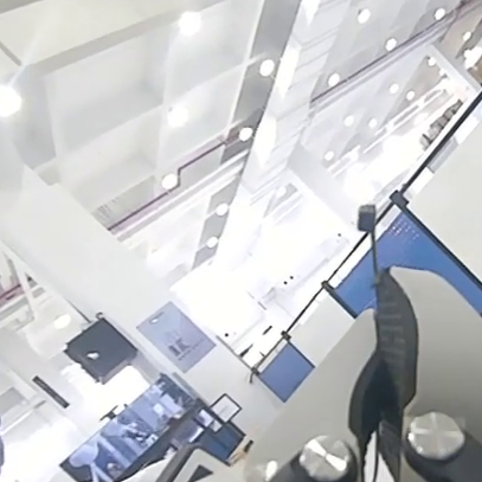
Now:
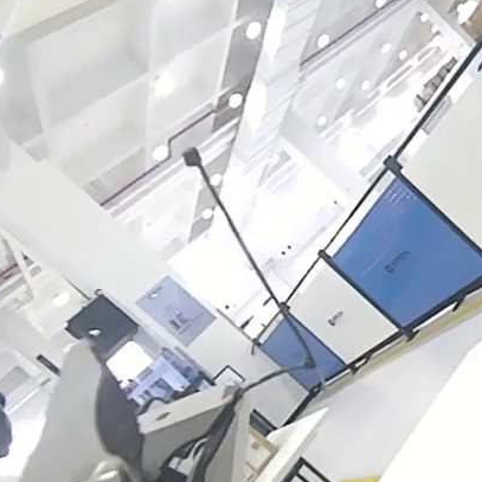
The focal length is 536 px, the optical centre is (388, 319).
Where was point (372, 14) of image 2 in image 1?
[382, 56]
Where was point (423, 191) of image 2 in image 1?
[428, 226]
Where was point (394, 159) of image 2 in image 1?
[401, 194]
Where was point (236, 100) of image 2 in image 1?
[246, 133]
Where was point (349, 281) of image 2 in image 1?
[352, 312]
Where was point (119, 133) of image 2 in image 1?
[130, 160]
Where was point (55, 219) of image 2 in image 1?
[61, 242]
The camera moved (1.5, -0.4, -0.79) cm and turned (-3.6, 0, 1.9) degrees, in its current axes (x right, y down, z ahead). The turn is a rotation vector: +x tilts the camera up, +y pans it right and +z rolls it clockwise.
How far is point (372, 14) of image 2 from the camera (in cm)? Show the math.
Match in image 1: (382, 56)
Lens distortion: small
Corrected for the turn = (382, 56) rotated by (3.6, 0, -1.9) degrees = (372, 13)
Shift in y = 13 - 14 = -1 px, too small to triangulate
Depth ≈ 750.8 cm
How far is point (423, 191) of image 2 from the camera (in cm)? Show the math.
Match in image 1: (428, 226)
Lens distortion: small
Corrected for the turn = (428, 226) rotated by (3.6, 0, -1.9) degrees = (425, 190)
Shift in x = 425 - 423 = 2 px, too small to triangulate
Depth ≈ 336.9 cm
